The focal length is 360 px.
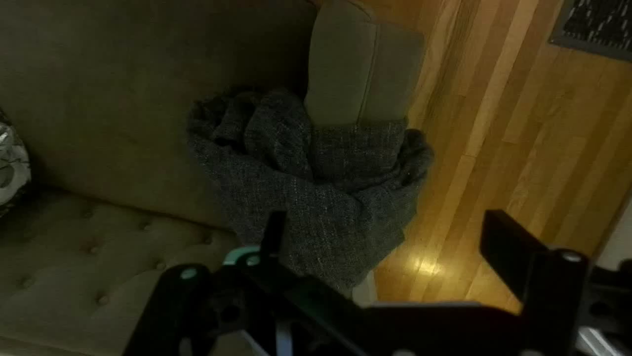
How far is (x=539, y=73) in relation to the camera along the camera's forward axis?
1153 mm

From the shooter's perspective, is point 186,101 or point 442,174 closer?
point 186,101

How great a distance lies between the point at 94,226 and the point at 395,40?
83.0 centimetres

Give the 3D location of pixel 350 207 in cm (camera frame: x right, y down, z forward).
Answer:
(4.7, 4.0, 52.5)

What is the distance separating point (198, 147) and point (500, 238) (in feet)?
1.743

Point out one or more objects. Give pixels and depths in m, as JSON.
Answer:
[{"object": "blanket", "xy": [316, 212], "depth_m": 0.525}]

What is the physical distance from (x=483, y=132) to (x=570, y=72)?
309mm

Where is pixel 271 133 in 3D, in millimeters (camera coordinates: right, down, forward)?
(-70, -71, 550)

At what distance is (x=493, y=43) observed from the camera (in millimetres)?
1127

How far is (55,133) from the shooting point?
825 mm

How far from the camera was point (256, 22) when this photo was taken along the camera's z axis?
2.163ft

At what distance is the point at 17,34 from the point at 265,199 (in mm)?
625

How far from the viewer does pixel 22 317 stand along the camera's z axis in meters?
0.718

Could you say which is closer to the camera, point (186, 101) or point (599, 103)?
point (186, 101)

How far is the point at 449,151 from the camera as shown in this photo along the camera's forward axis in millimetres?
1258

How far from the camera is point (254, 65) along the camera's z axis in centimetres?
69.6

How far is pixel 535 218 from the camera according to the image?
133.0cm

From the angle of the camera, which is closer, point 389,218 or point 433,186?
point 389,218
